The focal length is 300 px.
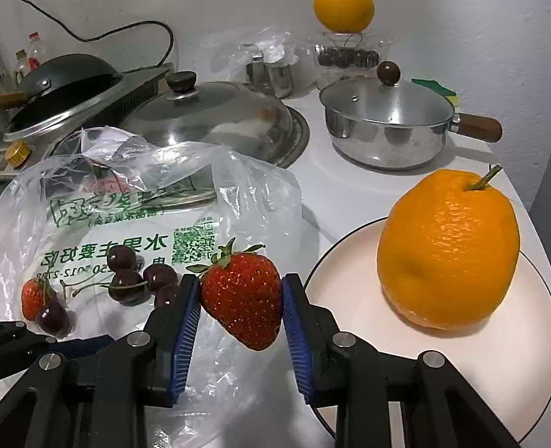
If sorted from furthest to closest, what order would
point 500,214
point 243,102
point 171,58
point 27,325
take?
point 171,58 > point 243,102 > point 27,325 > point 500,214

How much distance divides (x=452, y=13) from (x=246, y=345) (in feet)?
2.13

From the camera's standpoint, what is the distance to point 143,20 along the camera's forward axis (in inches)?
21.70

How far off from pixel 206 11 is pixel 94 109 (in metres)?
0.34

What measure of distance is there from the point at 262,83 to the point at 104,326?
0.46 metres

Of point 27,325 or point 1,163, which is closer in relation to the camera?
point 27,325

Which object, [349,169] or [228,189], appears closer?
[228,189]

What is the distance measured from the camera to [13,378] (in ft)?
0.48

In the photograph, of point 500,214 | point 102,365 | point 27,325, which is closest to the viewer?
point 102,365

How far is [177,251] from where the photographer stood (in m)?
0.26

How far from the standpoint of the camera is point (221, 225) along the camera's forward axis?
0.915ft

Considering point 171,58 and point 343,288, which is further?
point 171,58

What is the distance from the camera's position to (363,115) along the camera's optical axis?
0.33 m

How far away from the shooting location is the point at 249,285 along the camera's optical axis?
0.357ft

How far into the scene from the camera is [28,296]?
186 mm

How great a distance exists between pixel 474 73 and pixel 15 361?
30.71 inches

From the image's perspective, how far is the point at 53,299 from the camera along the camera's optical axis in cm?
20.4

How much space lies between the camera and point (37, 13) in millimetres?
534

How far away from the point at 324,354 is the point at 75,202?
33.0 cm

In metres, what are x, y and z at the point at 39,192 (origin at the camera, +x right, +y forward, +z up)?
(-0.227, 0.228, 0.027)

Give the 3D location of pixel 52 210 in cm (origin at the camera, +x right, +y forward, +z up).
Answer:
(-25.2, 27.8, 1.2)

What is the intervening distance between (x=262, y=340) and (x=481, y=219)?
119mm

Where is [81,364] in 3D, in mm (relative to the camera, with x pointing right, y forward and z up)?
(-52, 65, -40)
